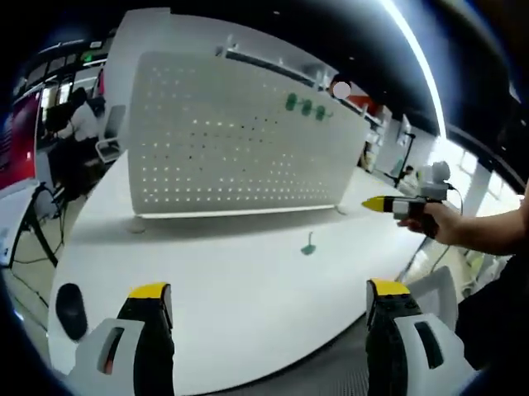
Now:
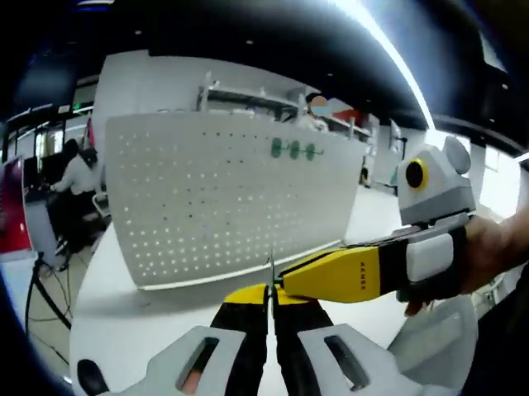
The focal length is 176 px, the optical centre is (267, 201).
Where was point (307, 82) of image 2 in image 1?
[326, 61]
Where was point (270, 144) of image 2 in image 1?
[286, 97]
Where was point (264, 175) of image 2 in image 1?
[275, 123]
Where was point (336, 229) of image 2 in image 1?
[333, 195]
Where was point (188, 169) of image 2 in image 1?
[209, 104]
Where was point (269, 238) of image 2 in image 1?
[269, 184]
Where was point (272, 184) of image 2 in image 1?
[281, 133]
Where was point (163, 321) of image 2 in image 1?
[156, 247]
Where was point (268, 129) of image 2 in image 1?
[286, 85]
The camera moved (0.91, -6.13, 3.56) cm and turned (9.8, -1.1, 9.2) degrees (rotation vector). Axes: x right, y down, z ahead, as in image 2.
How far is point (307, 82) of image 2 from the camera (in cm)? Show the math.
Match in image 1: (326, 61)
Lens distortion: too large to triangulate
Depth ≈ 305.7 cm
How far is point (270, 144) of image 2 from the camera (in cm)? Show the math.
Match in image 1: (286, 97)
Lens distortion: too large to triangulate
Depth ≈ 35.6 cm
